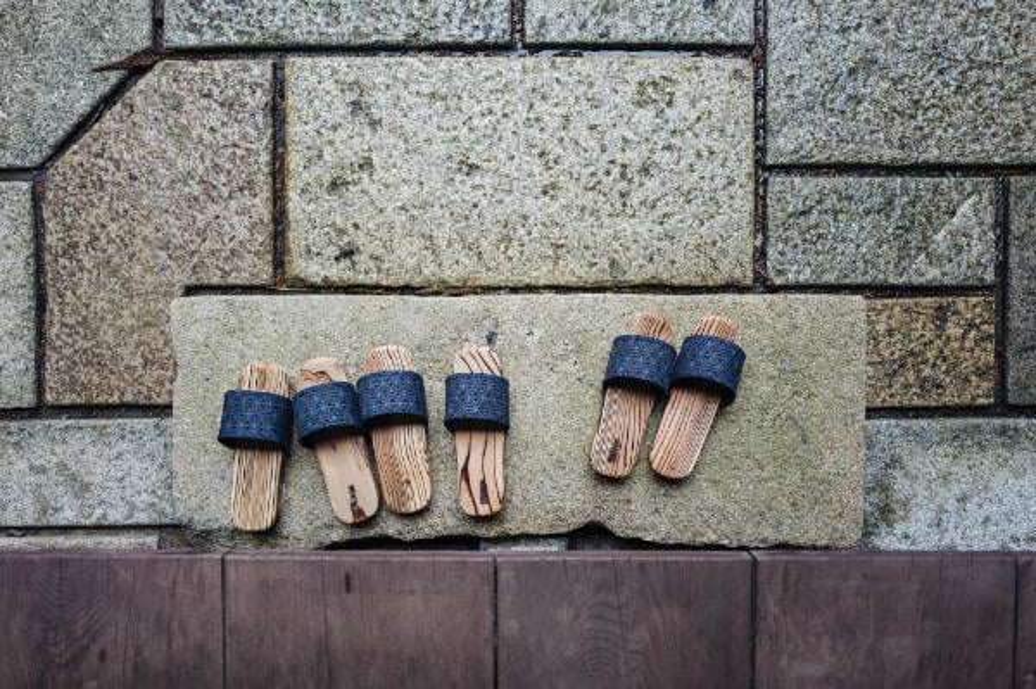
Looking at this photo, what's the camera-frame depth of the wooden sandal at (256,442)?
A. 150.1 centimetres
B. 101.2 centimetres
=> A. 150.1 centimetres
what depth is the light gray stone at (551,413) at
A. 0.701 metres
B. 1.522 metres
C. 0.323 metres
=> B. 1.522 metres
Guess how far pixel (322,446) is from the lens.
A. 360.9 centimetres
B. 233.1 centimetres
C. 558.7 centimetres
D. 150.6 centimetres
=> D. 150.6 centimetres
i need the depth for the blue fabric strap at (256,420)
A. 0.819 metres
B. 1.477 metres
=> B. 1.477 metres
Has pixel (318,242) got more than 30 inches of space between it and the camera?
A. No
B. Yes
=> B. Yes
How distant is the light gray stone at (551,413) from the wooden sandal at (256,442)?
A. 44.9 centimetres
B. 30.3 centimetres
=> A. 44.9 centimetres
